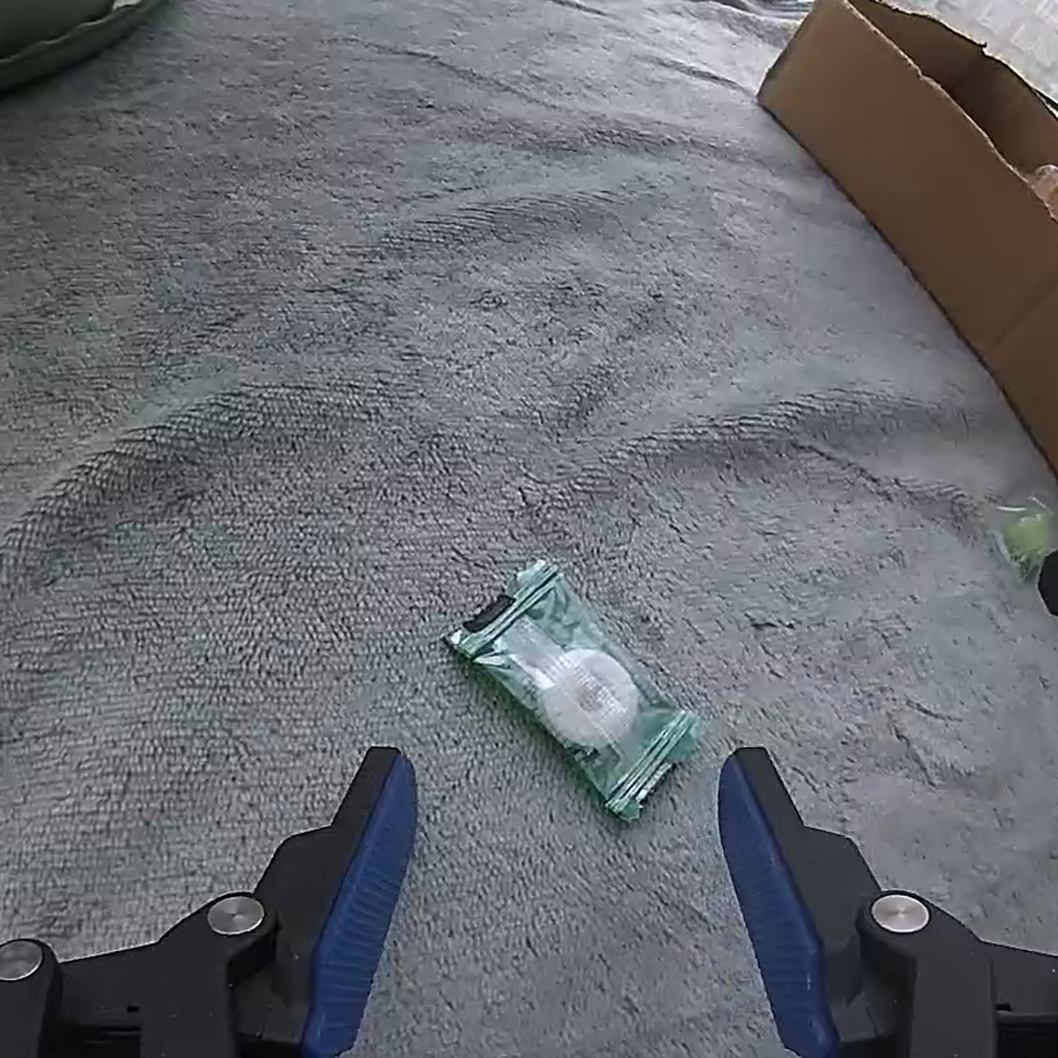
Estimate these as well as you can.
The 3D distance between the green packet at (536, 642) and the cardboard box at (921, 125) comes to 229 millimeters.
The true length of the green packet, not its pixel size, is 44 millimeters.
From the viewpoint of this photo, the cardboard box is 221 millimeters away.
